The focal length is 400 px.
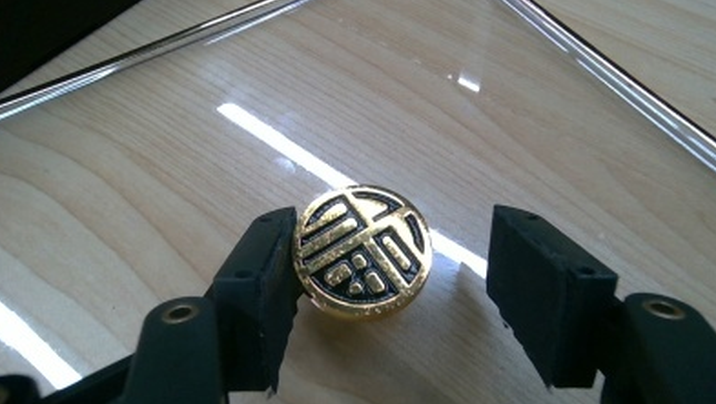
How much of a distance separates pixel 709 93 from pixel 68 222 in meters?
0.235

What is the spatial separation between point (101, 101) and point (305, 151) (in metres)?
0.081

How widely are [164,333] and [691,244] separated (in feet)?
0.489

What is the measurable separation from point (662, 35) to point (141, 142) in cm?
21.4

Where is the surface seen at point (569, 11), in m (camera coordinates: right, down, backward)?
(0.093, -0.084, -0.174)

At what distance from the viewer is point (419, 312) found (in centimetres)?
11.3

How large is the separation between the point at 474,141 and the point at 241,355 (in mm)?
108

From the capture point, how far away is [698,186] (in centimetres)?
13.3

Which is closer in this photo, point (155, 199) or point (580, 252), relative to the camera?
point (580, 252)

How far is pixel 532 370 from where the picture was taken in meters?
0.106

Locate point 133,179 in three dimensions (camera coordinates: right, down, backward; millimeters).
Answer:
(-75, -8, -133)

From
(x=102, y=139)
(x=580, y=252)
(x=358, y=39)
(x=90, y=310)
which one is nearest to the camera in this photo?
(x=580, y=252)

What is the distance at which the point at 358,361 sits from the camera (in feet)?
0.350

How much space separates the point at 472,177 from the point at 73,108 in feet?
0.484

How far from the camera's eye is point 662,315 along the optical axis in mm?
60

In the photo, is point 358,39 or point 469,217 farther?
point 358,39

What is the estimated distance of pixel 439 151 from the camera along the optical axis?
5.46 inches

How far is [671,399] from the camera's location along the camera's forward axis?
0.154 ft

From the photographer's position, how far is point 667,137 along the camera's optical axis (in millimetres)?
143

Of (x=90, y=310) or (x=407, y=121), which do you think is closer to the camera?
(x=90, y=310)

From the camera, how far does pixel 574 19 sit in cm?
17.2

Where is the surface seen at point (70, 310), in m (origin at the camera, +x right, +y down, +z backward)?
(-0.082, 0.031, -0.112)

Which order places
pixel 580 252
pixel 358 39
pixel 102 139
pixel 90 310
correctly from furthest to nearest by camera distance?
pixel 358 39 > pixel 102 139 > pixel 90 310 > pixel 580 252
